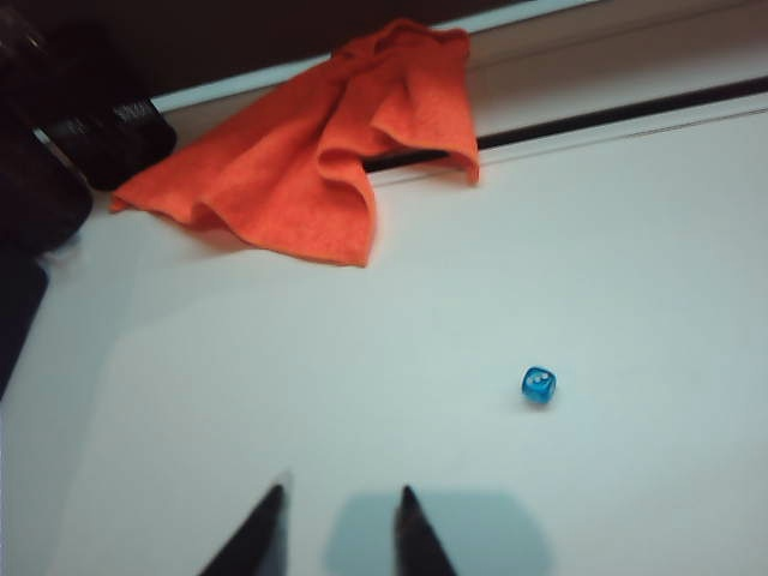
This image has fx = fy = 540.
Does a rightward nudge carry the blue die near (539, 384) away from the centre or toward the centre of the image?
away from the centre
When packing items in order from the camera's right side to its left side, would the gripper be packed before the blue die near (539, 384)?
no
